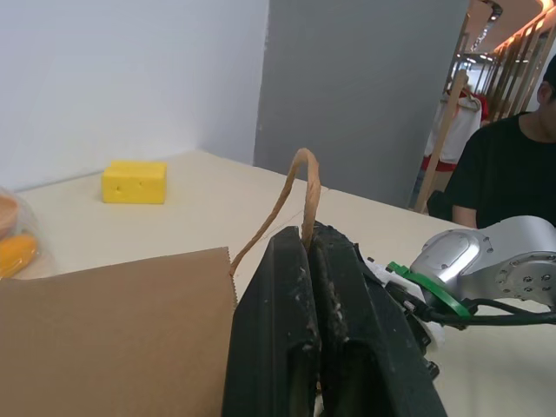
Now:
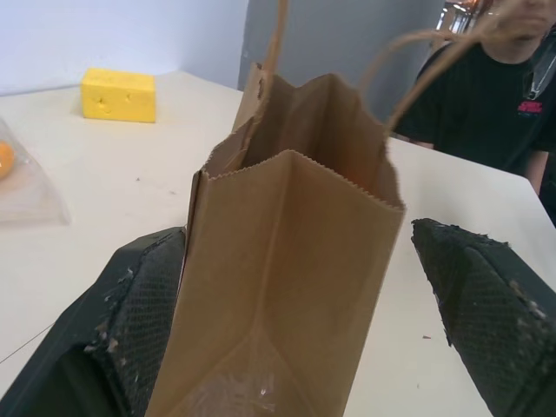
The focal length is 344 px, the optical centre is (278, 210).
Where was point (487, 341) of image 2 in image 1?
on the gripper
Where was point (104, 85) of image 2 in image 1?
[120, 176]
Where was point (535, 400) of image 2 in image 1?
on the gripper
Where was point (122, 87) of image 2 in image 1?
[135, 176]
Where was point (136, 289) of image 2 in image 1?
on the gripper
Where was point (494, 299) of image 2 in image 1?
on the gripper
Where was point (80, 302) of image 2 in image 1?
on the gripper
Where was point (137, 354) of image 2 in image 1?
on the gripper
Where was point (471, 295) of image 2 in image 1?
on the gripper
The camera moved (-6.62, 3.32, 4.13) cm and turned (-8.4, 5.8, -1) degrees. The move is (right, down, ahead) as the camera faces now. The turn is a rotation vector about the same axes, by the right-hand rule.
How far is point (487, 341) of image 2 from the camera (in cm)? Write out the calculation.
Same point in image 1: it moves with the camera, so can't triangulate
Depth by eye ≈ 6.8 cm
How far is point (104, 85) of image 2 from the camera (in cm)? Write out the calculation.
Same point in image 1: (120, 176)
Lens distortion: small
Without the rotation = (120, 176) rotated by (8.4, -5.8, 1) degrees = (72, 117)
Shift in x = 72 - 104 = -32 px
Pixels from centre = 72 - 278 = -206 px
Depth = (focal length * move right - pixels from centre * move ahead) / shift = (344 * (-6.62) - (-206) * 4.13) / (-32) = (-2277.28 - (-850.78)) / (-32) = -1426.5 / (-32) = 44.6 cm
